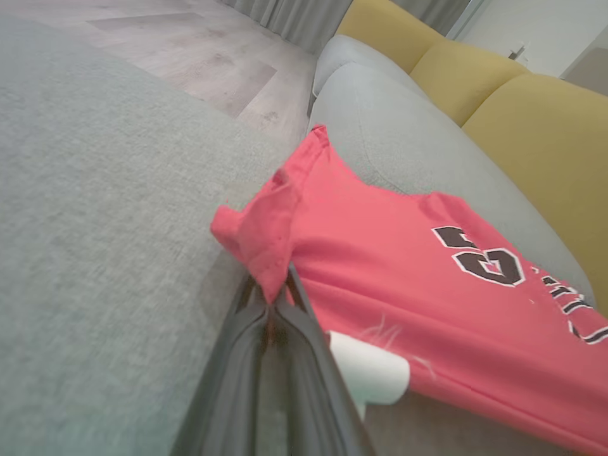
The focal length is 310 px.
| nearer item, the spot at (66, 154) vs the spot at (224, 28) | the spot at (66, 154) |
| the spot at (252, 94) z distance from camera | 1.49 m |
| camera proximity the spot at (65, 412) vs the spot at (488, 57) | the spot at (65, 412) |
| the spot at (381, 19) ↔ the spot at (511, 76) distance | 1.33 m |
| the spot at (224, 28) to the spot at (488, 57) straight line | 1.68 m |
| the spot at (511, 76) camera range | 1.38 m |
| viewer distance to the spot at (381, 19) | 2.33 m |
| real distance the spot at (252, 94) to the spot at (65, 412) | 1.59 m |
